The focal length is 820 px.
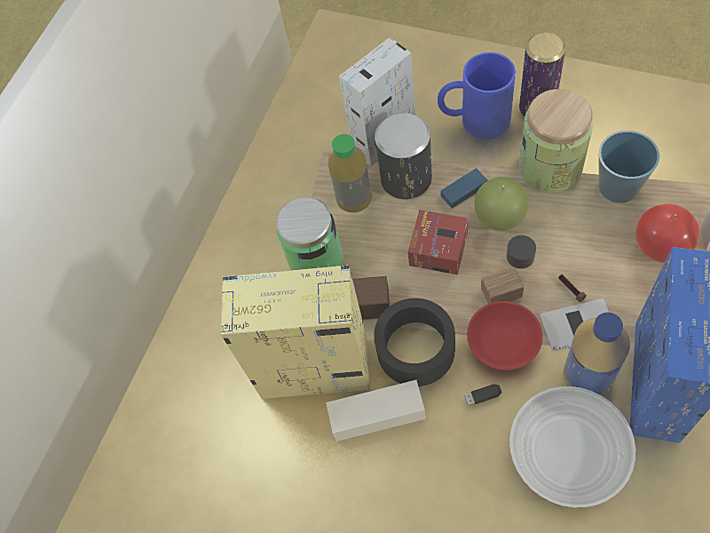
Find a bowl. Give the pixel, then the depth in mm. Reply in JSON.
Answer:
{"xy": [504, 335], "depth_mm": 1055}

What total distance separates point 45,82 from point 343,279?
389 millimetres

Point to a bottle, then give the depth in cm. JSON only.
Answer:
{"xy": [349, 174], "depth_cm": 108.9}

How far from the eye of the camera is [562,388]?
98.4cm

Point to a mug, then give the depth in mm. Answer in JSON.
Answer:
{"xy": [481, 105], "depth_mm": 1141}

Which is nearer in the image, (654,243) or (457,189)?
(654,243)

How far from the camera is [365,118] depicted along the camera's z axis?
110.7 centimetres

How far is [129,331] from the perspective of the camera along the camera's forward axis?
121.4cm

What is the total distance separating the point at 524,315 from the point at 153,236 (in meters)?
0.549

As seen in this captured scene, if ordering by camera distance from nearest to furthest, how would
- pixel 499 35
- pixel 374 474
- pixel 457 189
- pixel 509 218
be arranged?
pixel 374 474 → pixel 509 218 → pixel 457 189 → pixel 499 35

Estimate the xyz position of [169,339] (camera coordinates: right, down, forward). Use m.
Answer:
(-0.250, 0.099, 1.108)

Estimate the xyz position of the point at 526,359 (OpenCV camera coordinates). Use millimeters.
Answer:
(214, 116, 1024)

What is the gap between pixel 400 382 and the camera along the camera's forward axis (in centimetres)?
103.9

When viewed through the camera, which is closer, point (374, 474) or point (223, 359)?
point (374, 474)

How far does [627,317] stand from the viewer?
1053 mm

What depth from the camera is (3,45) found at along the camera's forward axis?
8.594 ft

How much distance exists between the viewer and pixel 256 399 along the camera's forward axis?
3.462 feet

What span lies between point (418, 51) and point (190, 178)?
41.1 centimetres

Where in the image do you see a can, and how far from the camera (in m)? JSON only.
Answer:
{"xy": [540, 67], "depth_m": 1.105}

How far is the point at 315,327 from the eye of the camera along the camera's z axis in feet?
2.836

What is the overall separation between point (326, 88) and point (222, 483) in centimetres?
62.2
